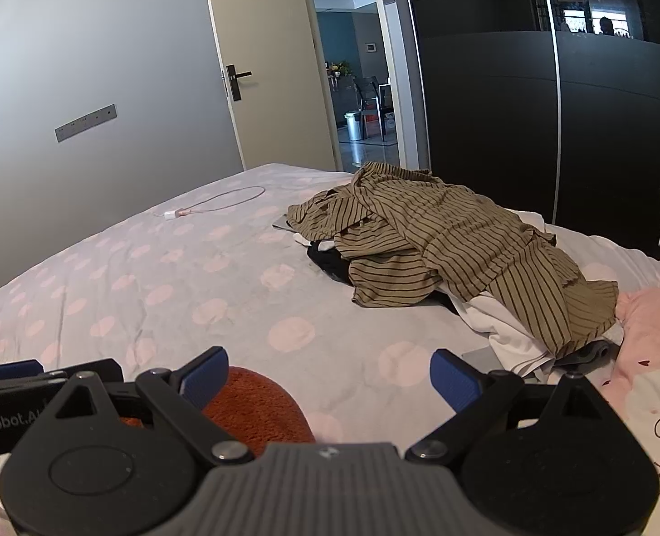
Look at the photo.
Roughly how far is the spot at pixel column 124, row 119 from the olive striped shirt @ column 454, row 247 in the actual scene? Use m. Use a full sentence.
The segment joining the spot at pixel column 124, row 119 and the olive striped shirt @ column 454, row 247 has a length of 1.99 meters.
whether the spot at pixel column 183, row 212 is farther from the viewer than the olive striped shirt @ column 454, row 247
Yes
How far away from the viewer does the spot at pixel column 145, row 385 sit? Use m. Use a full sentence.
Relative to the camera, the spot at pixel column 145, row 385 sits at a depth of 0.08 meters.
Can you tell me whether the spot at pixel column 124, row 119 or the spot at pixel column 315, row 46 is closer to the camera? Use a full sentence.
Depth-wise, of the spot at pixel column 124, row 119 and the spot at pixel column 315, row 46, the nearer is the spot at pixel column 124, row 119.
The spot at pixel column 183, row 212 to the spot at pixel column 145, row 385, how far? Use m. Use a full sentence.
The distance separating the spot at pixel column 183, row 212 and the spot at pixel column 145, row 385 is roughly 1.15 meters.
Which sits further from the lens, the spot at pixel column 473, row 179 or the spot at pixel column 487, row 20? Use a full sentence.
Between the spot at pixel column 487, row 20 and the spot at pixel column 473, row 179, the one lying at greater depth is the spot at pixel column 473, row 179.
